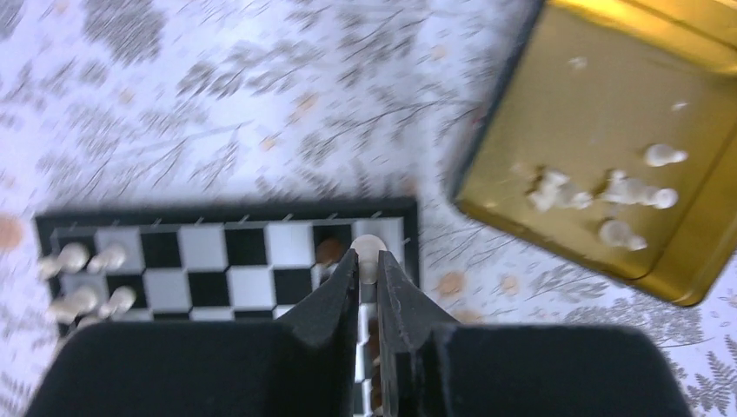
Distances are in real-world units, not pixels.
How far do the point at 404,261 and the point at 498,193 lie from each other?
0.275ft

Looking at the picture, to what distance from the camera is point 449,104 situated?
10.38 inches

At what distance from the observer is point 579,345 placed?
0.107 feet

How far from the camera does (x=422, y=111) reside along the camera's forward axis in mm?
265

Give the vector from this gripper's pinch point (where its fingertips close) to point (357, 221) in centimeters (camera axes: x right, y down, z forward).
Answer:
(-0.9, -1.2, 11.6)

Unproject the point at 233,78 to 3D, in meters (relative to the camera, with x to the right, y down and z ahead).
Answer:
(-0.098, -0.095, 0.264)

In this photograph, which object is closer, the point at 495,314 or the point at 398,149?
the point at 398,149

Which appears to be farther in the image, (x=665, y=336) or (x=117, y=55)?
(x=665, y=336)

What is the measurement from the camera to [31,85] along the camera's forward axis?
0.883 feet

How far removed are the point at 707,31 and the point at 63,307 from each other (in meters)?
0.481

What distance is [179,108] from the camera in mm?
269

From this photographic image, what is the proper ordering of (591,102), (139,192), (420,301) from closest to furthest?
(420,301)
(591,102)
(139,192)

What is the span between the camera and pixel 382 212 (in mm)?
264

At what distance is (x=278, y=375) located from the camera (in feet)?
0.102

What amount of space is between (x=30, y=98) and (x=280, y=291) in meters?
0.230

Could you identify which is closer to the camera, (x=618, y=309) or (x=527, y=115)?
(x=527, y=115)

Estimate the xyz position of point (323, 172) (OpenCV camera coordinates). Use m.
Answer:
(-0.035, -0.030, 0.275)

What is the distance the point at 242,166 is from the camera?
0.276 m

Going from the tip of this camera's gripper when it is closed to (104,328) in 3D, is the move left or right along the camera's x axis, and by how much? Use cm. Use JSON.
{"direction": "left", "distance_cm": 2.4}

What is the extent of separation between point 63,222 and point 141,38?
0.145 meters

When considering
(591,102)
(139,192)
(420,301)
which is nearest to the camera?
(420,301)

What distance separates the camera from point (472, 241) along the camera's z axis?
282 millimetres

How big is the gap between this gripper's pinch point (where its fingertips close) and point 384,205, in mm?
116

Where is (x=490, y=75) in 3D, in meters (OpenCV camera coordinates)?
(0.082, -0.095, 0.259)

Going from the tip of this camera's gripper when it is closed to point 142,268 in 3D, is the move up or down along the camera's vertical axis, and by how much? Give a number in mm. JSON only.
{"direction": "down", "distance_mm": 23}

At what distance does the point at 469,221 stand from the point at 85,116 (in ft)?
0.961

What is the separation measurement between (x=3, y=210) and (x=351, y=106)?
0.281 m
